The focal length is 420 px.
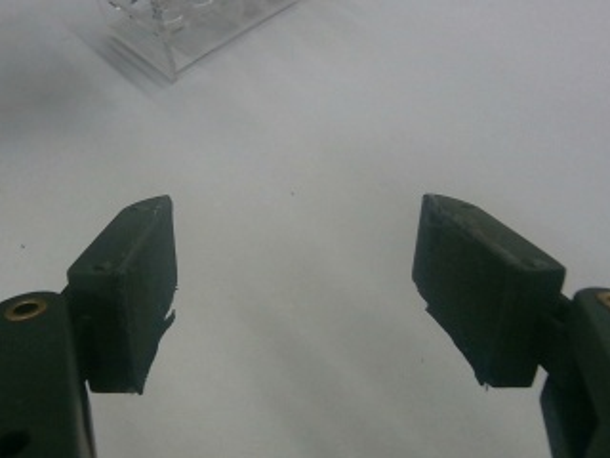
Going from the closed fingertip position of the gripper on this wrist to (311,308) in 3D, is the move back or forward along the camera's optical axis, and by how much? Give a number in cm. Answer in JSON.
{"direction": "forward", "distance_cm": 6.7}

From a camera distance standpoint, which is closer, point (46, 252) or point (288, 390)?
point (288, 390)

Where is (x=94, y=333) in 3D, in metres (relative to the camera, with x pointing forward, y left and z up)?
(0.069, 0.037, -0.018)

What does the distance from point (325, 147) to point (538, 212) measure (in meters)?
0.109

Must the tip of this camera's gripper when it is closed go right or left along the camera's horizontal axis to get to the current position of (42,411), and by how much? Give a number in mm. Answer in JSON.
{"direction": "left", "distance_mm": 31}

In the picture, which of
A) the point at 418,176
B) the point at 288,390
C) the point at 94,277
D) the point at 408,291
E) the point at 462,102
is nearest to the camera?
the point at 94,277

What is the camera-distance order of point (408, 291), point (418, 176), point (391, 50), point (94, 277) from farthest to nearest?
point (391, 50) > point (418, 176) > point (408, 291) > point (94, 277)

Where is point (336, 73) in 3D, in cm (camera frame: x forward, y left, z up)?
(26.4, -1.9, 9.8)

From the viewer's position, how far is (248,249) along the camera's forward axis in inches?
7.69

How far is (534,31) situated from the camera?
0.286 meters

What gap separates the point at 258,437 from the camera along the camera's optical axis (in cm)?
15.2

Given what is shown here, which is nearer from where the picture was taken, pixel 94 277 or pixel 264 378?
pixel 94 277

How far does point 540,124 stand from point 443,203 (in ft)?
0.595

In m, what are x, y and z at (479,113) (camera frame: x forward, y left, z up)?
(0.245, -0.098, 0.066)

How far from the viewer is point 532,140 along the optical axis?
9.21 inches

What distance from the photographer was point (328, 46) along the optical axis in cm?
27.8

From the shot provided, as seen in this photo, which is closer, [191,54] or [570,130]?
[570,130]

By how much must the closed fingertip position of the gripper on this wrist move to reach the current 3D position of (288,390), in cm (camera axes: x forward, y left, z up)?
(4.9, 0.5, -5.6)

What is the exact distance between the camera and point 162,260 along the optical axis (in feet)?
0.295

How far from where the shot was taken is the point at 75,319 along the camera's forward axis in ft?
0.225

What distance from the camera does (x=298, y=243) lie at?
197 millimetres

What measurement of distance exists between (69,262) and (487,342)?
7.17 inches

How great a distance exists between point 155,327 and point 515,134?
8.76 inches

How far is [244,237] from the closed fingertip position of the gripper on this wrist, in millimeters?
90

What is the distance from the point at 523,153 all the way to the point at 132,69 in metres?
0.241

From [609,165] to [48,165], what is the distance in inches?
11.76

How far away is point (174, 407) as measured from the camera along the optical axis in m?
0.156
